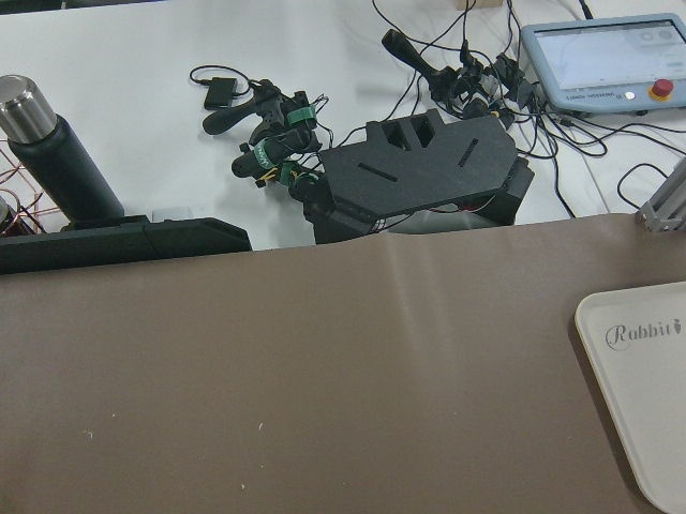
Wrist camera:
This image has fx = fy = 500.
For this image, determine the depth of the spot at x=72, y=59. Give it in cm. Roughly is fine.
92cm

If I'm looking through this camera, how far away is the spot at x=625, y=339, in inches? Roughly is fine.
21in

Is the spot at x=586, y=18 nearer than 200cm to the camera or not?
yes

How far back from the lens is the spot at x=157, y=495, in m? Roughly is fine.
0.45m

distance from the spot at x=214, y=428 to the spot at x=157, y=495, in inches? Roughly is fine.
3in

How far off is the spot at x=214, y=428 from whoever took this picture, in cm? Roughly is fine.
48cm

